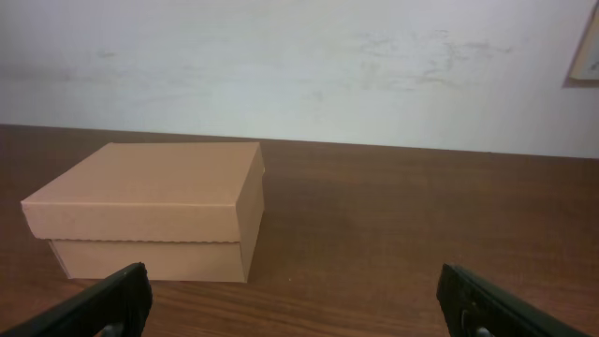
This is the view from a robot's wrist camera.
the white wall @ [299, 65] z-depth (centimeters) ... 57.2
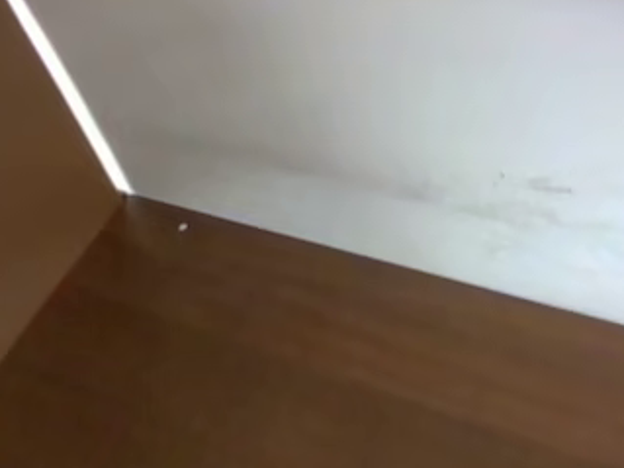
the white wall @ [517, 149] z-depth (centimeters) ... 53.4
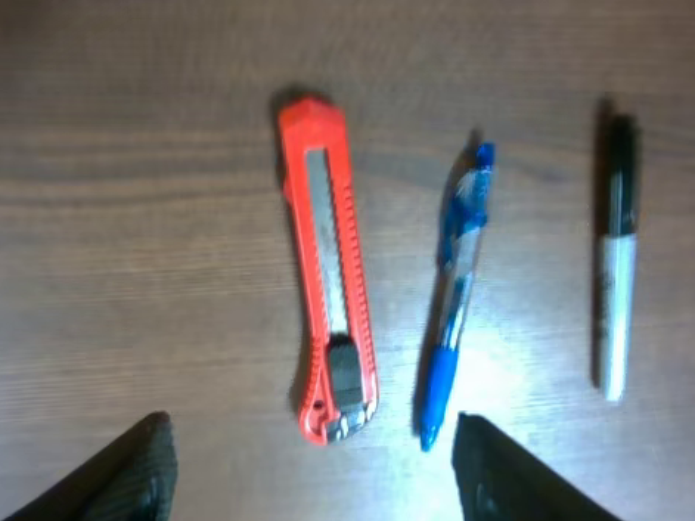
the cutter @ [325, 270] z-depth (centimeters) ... 19.4
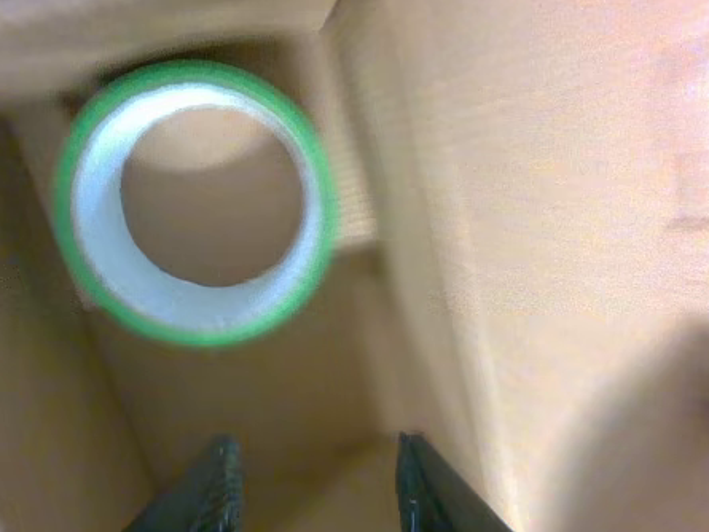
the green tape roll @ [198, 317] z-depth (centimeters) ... 19.5
